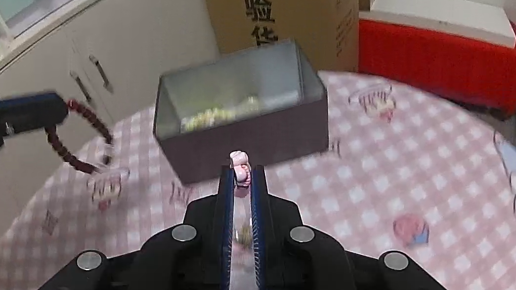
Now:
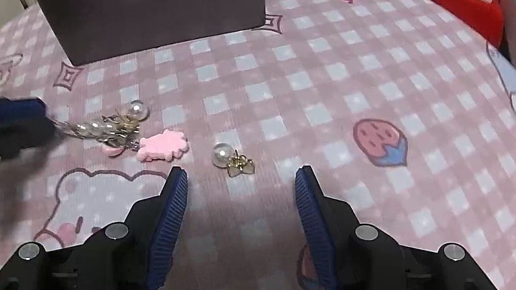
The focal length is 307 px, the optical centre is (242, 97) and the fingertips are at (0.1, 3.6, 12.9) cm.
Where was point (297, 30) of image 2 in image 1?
[352, 152]
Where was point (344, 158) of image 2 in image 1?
[387, 245]
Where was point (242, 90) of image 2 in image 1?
[319, 205]
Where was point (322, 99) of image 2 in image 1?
[372, 206]
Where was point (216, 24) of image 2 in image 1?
[293, 151]
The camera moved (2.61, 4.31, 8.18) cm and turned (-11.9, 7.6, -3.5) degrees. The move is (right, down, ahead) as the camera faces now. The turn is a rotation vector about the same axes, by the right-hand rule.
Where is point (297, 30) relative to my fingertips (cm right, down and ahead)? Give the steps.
Same point in image 1: (352, 152)
Lens distortion: too large to triangulate
Depth by eye ≈ 20.0 cm
Right of the camera ≈ 3.7 cm
Down from the camera ≈ -4.5 cm
From the fingertips = (right, down, depth) - fingertips = (3.7, -4.5, 20.0) - (0.1, 3.6, 12.9) = (3.6, -8.1, 7.1) cm
Between the fingers? no
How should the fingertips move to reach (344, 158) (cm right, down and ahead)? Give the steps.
Same point in image 1: (387, 245)
Lens distortion: too large to triangulate
Depth by eye ≈ 14.0 cm
Right of the camera ≈ 4.9 cm
Down from the camera ≈ 2.9 cm
From the fingertips = (right, down, depth) - fingertips = (4.9, 2.9, 14.0) - (0.1, 3.6, 12.9) = (4.8, -0.7, 1.1) cm
Between the fingers? maybe
